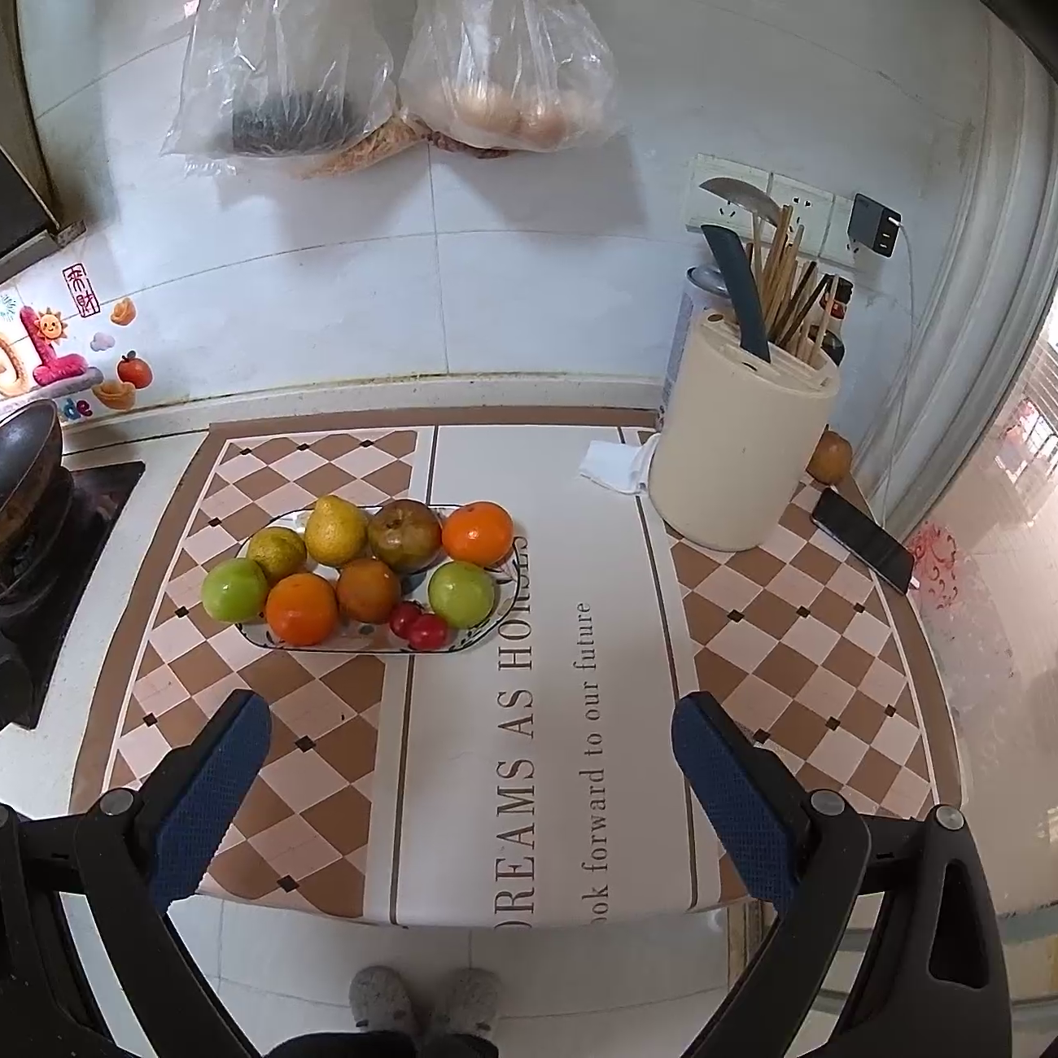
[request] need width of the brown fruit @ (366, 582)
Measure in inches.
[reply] Approx. 2 in.
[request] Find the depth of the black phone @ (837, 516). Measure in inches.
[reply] Approx. 19 in.
